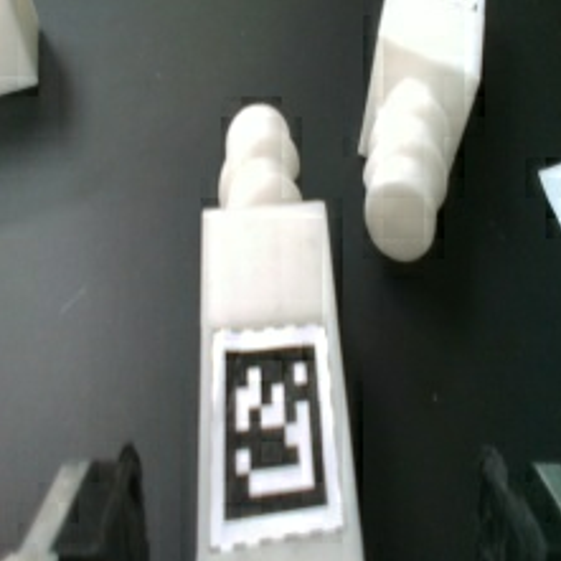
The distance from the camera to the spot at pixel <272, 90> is 15.4 cm.
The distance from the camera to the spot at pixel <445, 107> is 12.2 cm.
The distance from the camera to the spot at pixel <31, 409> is 11.1 cm.
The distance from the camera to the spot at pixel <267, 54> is 15.9 cm.
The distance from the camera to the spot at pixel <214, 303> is 9.0 cm.
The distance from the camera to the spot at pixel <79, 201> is 13.3 cm.
